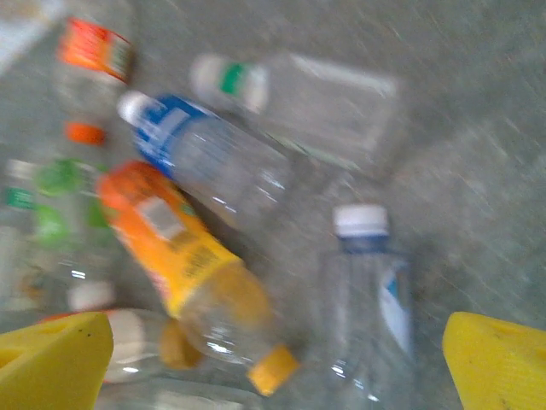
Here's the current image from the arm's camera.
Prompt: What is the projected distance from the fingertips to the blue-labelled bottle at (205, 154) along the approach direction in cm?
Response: ~15.9 cm

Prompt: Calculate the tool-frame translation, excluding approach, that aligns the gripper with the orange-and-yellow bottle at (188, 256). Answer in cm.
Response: Left by 6.2 cm, then down by 6.3 cm

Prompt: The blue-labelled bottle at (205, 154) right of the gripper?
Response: No

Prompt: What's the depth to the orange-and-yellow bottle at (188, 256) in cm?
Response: ~23.3 cm

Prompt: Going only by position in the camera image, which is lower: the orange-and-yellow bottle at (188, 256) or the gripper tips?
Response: The gripper tips

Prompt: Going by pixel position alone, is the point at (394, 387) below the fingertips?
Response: Yes

